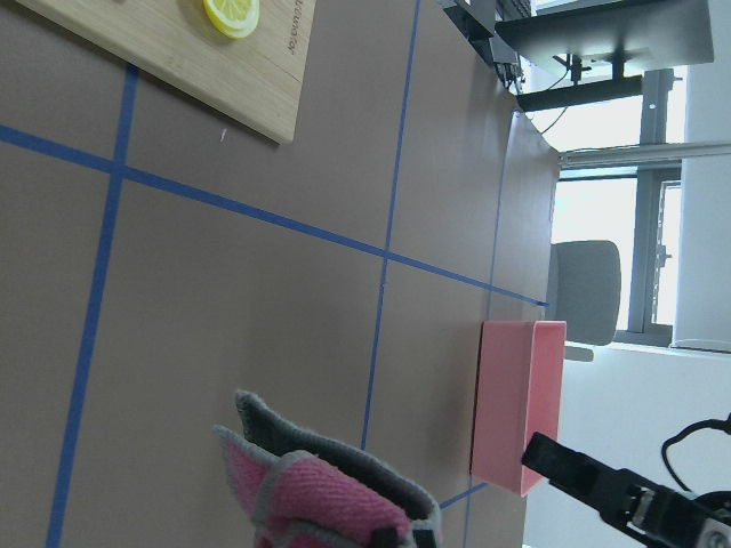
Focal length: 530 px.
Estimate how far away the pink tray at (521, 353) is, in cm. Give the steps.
Actual span ≈ 30.6 cm
Opposite edges: (510, 490), (524, 322)
Span in pixels = sqrt((524 - 510)^2 + (490 - 322)^2) = 169 px
Distance = focal length * actual span / span in pixels = 530 * 30.6 / 169 = 96.0 cm
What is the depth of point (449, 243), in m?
0.888
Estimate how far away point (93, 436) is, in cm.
39.7
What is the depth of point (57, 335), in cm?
37.2
